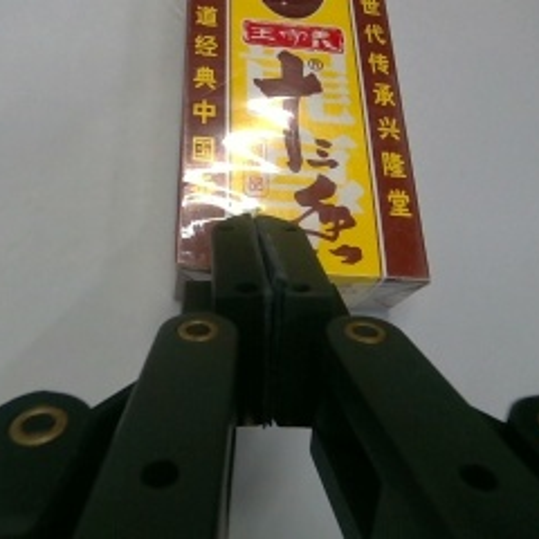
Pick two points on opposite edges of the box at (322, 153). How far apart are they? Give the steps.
Physical size ≈ 5.4 cm
Edge pixels: (183, 153), (407, 153)
Apparent size = 407 - 183 = 224 px
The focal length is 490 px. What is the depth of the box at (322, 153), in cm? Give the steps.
Distance = focal length · physical size / apparent size = 490 · 5.4 / 224 = 11.8 cm
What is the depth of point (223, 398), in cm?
6.0
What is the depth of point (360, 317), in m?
0.08
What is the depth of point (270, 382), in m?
0.08
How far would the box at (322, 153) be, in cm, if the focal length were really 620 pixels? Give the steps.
Distance = focal length · physical size / apparent size = 620 · 5.4 / 224 = 14.9 cm
